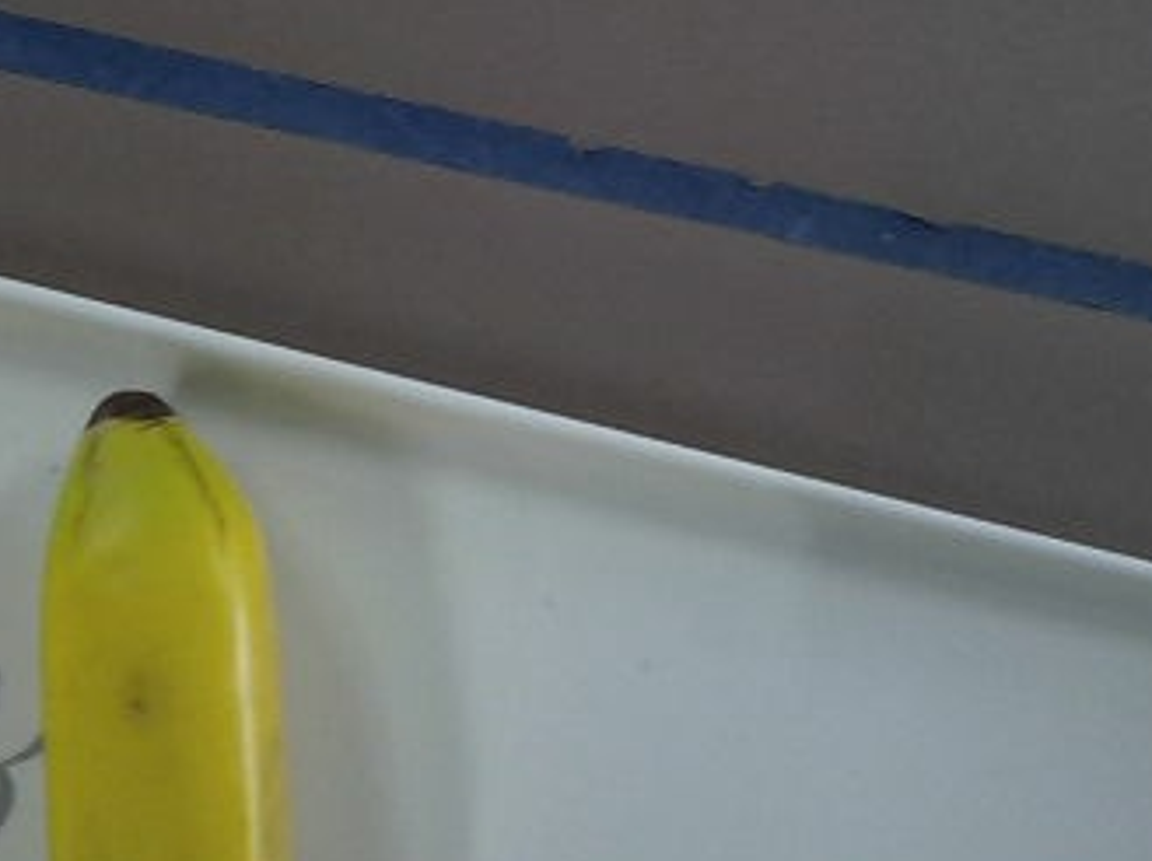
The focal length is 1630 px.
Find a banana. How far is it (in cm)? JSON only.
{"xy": [162, 680], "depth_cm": 22.5}
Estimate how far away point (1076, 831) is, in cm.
27.1
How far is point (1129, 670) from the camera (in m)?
0.28
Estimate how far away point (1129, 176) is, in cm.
29.5
